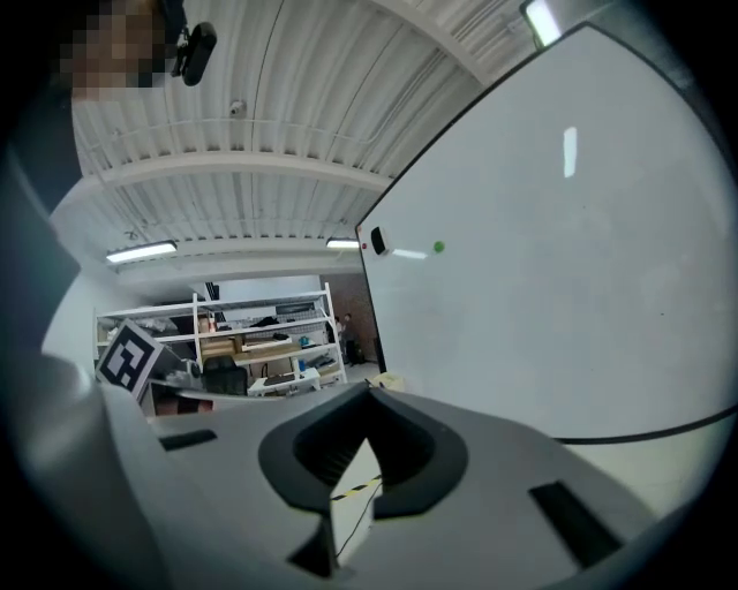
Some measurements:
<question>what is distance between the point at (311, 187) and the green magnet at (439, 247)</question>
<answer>2.10m</answer>
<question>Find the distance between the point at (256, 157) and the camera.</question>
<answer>1.24m</answer>
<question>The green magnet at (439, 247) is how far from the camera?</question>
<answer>0.48m</answer>
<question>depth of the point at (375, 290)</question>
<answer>0.78m</answer>
